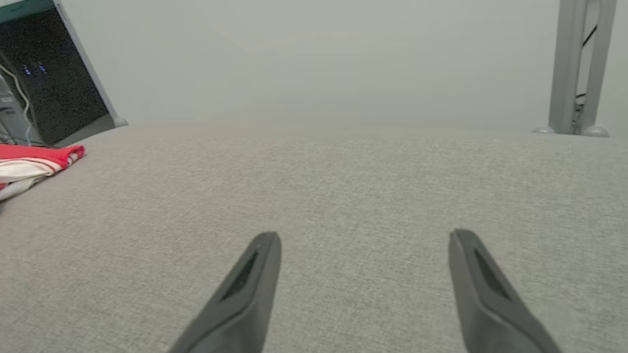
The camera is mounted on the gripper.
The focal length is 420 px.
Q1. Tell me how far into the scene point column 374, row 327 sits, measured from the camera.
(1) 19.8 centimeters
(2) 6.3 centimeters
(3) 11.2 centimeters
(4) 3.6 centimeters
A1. 1

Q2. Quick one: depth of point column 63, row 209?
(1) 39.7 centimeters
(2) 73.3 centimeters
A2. 1

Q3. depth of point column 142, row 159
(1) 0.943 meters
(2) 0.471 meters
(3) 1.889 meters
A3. 2

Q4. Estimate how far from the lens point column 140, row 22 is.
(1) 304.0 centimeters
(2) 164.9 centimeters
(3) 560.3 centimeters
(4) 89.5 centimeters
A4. 4

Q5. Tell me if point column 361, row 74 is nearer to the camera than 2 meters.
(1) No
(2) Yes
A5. 2

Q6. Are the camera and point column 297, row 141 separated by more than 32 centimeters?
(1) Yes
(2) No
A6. 1

